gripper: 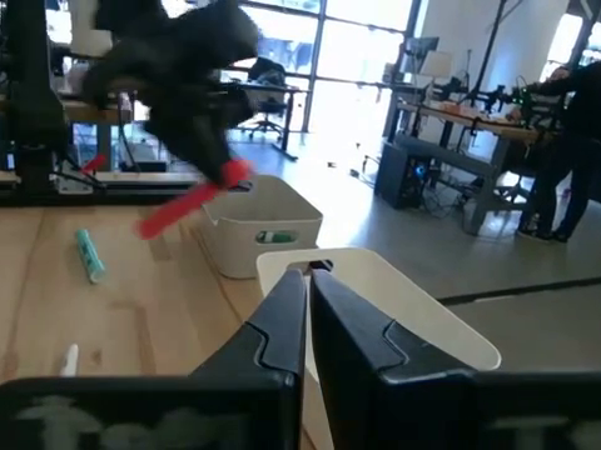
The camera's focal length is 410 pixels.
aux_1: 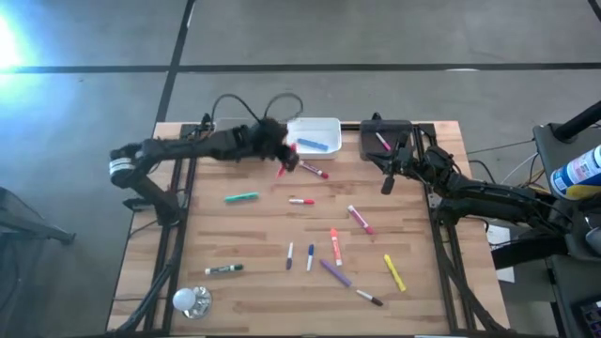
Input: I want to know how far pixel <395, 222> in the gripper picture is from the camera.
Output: 3.20 m
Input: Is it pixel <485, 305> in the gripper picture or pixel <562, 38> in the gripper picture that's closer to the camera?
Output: pixel <485, 305> in the gripper picture
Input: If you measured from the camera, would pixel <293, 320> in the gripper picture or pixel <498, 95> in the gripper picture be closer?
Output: pixel <293, 320> in the gripper picture
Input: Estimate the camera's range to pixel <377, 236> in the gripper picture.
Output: 2.88 m
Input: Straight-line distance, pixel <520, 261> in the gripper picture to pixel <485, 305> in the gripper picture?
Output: 0.84 m
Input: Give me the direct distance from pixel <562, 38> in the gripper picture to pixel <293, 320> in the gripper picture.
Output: 5.15 m
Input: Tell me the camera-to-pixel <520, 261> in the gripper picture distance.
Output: 2.85 m
